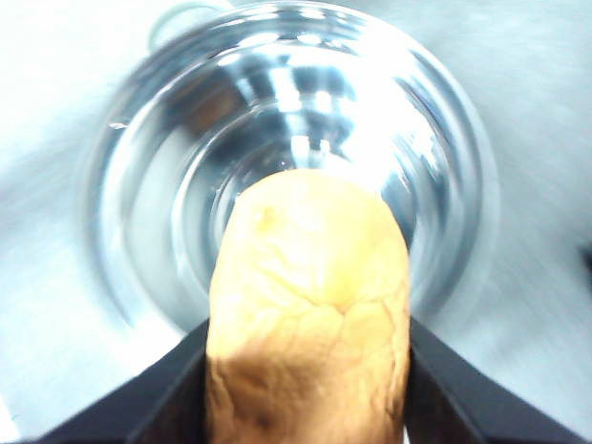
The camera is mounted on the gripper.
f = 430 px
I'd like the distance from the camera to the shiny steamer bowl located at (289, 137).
321 millimetres

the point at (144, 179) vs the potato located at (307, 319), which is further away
the point at (144, 179)

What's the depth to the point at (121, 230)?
285 millimetres

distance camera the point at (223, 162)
328 millimetres

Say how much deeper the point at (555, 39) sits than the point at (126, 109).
106 millimetres

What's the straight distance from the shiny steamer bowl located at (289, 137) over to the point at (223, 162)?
54 millimetres

